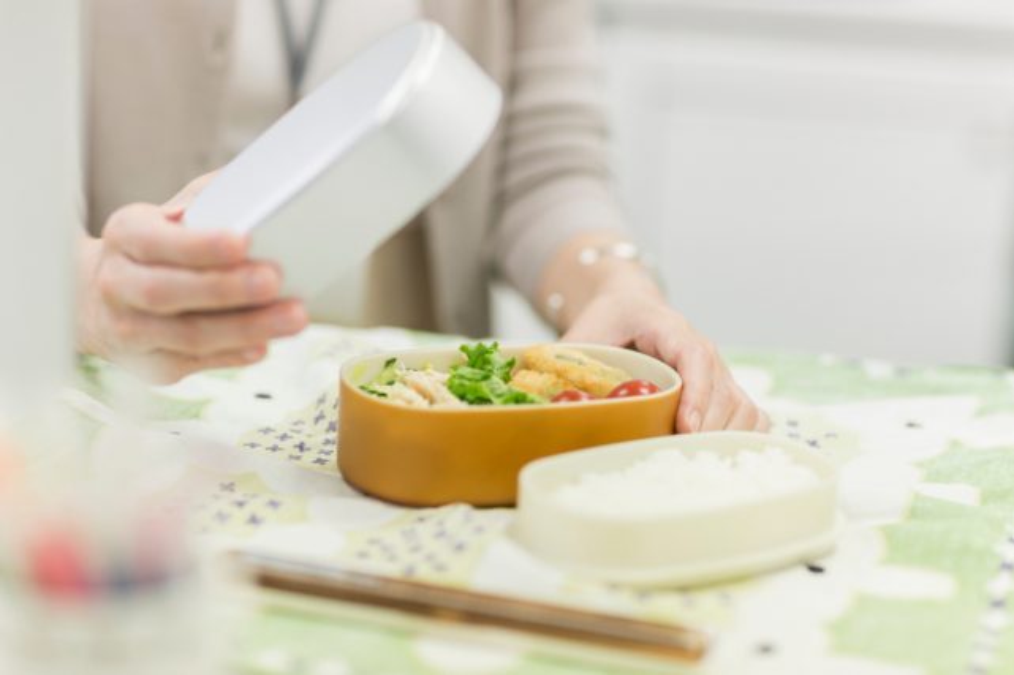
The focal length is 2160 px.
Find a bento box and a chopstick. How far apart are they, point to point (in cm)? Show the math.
Bento box: pixel (484, 430), depth ≈ 99.9 cm
Chopstick: pixel (475, 609), depth ≈ 86.5 cm
Gap in the image plane ≈ 6.6 cm
Depth gap = 99.9 − 86.5 = 13.4 cm
Straight-line distance = √(gap in the image plane² + depth gap²) = √(6.6² + 13.4²) = 14.9 cm
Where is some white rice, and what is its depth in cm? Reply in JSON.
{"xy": [685, 482], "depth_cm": 95.7}
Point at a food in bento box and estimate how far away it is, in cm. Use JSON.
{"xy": [505, 378], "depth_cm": 106.8}
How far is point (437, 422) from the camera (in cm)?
99.5
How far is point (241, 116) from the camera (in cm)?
152.5
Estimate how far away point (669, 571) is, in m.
0.92
